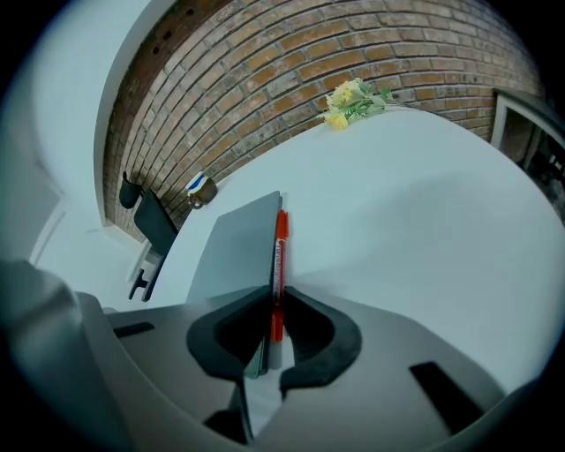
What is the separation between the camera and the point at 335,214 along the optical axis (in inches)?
5.49

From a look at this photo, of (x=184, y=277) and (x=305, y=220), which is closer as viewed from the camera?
(x=305, y=220)

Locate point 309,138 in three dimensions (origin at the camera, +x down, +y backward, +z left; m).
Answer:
(-0.219, -0.308, -0.076)

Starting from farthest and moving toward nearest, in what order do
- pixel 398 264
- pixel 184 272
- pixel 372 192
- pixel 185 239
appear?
pixel 185 239 → pixel 184 272 → pixel 372 192 → pixel 398 264

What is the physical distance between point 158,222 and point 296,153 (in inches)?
35.47

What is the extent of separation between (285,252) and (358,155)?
177 millimetres

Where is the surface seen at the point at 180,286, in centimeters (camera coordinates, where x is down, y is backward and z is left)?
(13.1, -22.1, 20.4)

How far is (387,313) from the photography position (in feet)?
0.246

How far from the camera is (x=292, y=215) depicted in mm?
173

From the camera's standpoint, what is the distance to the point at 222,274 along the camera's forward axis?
0.158 m

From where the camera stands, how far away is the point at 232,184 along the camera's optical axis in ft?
1.300

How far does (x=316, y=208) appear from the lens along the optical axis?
0.158 m

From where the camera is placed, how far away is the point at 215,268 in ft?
0.561

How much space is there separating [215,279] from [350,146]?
0.293m

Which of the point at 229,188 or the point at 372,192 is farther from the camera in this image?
the point at 229,188

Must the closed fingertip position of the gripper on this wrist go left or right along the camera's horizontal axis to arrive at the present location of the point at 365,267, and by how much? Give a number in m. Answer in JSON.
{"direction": "right", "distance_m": 0.076}

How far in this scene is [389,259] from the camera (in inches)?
3.39

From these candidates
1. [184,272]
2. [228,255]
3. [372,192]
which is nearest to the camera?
[372,192]

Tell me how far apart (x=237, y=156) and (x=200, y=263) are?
0.507 metres

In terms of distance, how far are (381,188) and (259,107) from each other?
19.61 inches

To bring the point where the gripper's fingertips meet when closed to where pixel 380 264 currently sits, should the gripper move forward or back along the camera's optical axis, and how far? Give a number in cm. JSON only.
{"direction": "back", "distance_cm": 1.8}

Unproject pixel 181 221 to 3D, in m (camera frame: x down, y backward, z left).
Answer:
(-0.012, -0.965, 0.821)

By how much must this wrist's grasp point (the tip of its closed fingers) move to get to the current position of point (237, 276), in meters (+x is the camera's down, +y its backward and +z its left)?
(0.010, -0.039, 0.043)

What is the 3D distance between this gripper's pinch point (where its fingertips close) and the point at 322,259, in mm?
51

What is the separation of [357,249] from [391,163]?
0.414 feet

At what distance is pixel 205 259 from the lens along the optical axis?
200mm

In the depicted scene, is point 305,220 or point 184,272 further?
point 184,272
